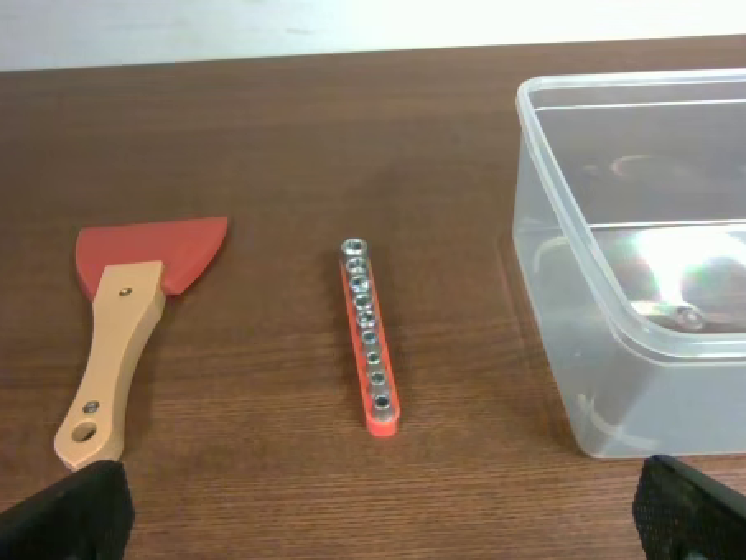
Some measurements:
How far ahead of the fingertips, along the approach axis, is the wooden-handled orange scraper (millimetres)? Roughly 223 mm
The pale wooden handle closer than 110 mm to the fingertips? No
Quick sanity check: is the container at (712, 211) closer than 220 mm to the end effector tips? No
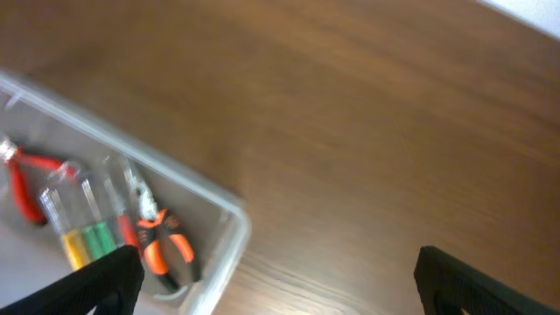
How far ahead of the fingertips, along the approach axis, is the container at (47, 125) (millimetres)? Roughly 233 mm
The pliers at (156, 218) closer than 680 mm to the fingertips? Yes
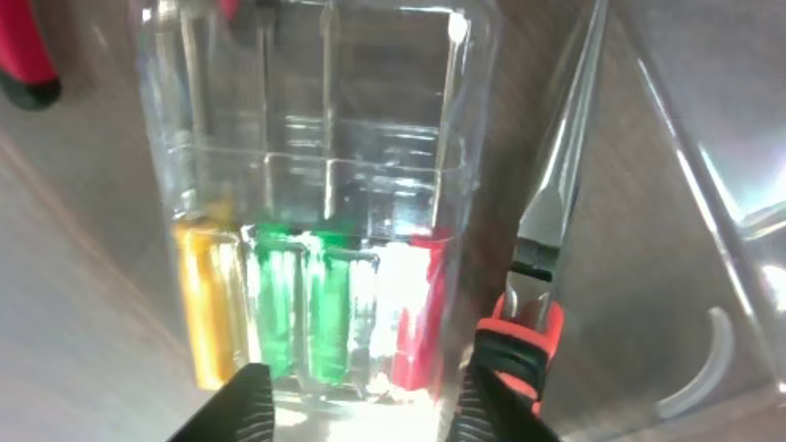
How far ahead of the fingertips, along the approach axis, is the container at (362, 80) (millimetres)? Roughly 47 mm
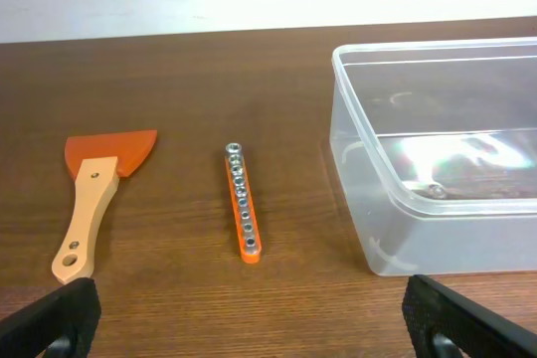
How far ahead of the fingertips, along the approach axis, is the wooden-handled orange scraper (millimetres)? Roughly 231 mm
